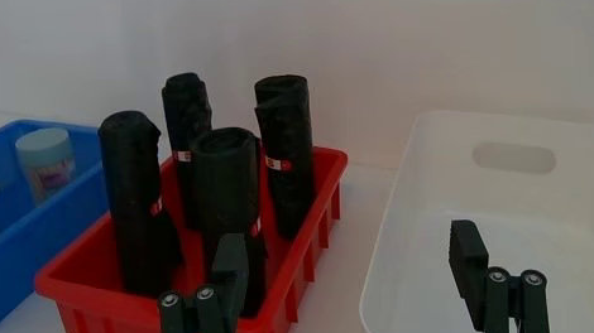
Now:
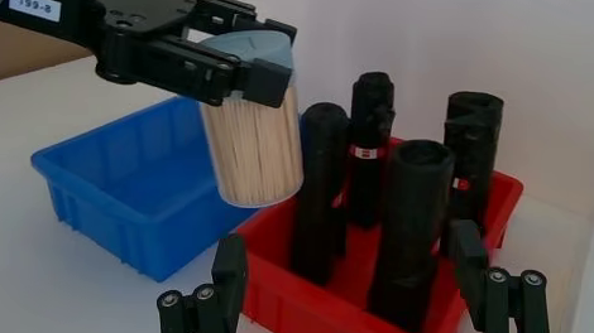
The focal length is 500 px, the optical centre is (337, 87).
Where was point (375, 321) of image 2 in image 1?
hidden
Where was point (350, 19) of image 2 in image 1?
[164, 27]
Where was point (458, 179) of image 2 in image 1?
[278, 161]
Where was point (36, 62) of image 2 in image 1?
out of view
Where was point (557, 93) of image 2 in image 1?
[367, 65]
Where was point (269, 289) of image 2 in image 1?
[90, 314]
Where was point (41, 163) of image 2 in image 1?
out of view
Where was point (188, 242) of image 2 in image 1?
[2, 292]
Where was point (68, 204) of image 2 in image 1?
out of view
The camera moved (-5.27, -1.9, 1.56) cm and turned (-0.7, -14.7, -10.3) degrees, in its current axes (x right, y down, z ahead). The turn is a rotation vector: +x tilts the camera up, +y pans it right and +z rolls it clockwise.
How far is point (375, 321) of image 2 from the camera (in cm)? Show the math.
In image 1: hidden, so can't triangulate
Depth ≈ 32.1 cm
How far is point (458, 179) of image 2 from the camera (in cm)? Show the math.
In image 1: (278, 161)
Lens distortion: small
Without the rotation = (278, 161) rotated by (0.7, 14.7, 10.3) degrees = (395, 155)
Disparity in x = 395 − 458 = -63 px
Pixels from centre = 395 − 337 = 58 px
Depth = (focal length × move right − pixels from centre × move ahead) ÷ disparity = (500 × (-5.27) − 58 × 1.56) ÷ (-63) = (-2635 − 90.48) ÷ (-63) = -2725.48 ÷ (-63) = 43.3 cm
